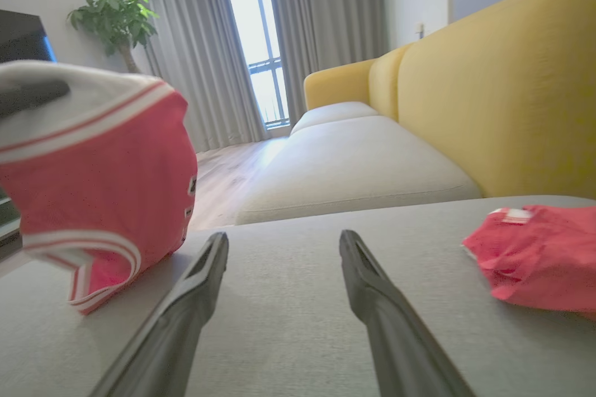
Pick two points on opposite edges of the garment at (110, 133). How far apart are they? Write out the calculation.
Actual size ≈ 16.5 cm
Opposite edges: (14, 204), (173, 88)
Size in the image = √((173 − 14)² + (204 − 88)²) = 197 px
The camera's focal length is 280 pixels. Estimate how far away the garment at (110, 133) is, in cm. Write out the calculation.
Depth = focal length × actual size ÷ size in the image = 280 × 16.5 ÷ 197 = 23.5 cm
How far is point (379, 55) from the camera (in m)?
3.152
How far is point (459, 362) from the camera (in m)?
0.190
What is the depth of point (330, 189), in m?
0.629
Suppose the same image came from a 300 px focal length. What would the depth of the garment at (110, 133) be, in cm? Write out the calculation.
Depth = focal length × actual size ÷ size in the image = 300 × 16.5 ÷ 197 = 25.1 cm
